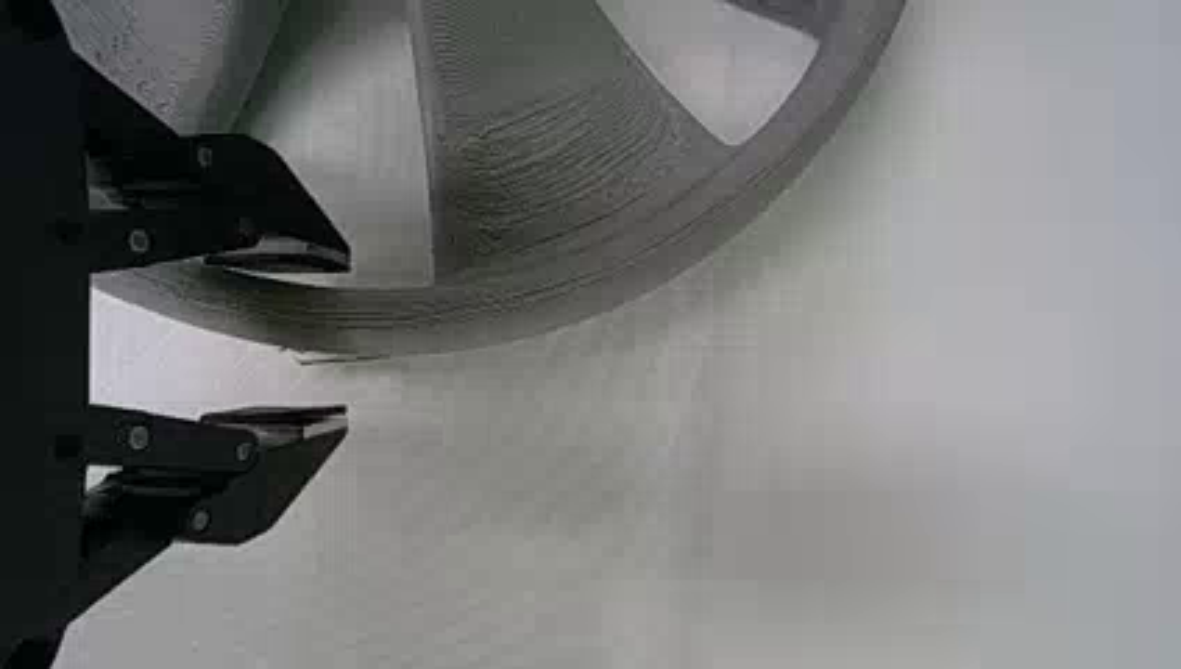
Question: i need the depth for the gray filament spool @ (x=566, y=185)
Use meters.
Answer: Its depth is about 0.173 meters.

